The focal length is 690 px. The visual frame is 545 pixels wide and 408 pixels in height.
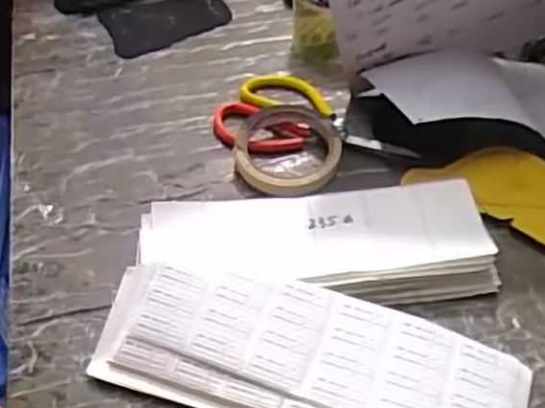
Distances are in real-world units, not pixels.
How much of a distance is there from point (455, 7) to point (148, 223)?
1.069 feet

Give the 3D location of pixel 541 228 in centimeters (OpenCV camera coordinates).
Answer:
(20.9, 1.9, 54.8)

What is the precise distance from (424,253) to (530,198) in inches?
4.68

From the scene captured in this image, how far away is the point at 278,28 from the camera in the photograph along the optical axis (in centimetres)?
78.9

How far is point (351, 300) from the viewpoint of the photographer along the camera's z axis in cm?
49.4

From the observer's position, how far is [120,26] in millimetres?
787

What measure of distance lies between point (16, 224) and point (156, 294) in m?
0.167

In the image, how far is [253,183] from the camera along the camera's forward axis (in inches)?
23.68

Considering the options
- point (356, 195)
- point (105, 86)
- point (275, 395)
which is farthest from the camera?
point (105, 86)

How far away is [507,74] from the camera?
2.197ft

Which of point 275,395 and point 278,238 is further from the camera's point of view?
point 278,238

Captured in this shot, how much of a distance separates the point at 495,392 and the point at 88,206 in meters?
0.352

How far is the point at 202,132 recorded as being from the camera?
0.659 meters

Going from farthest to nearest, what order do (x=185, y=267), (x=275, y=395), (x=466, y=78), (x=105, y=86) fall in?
(x=105, y=86)
(x=466, y=78)
(x=185, y=267)
(x=275, y=395)

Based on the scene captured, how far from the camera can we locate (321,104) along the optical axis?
0.679m

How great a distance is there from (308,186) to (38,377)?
263 mm

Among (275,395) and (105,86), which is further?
(105,86)

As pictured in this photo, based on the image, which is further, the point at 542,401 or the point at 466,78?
the point at 466,78

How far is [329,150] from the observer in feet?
2.043

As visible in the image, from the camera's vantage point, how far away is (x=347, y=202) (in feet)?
1.824

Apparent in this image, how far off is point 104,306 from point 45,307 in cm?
4.5

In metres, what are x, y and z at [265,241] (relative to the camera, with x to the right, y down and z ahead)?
(-0.005, 0.029, 0.523)

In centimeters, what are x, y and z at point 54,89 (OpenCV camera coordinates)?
(-22.8, -12.0, 70.6)
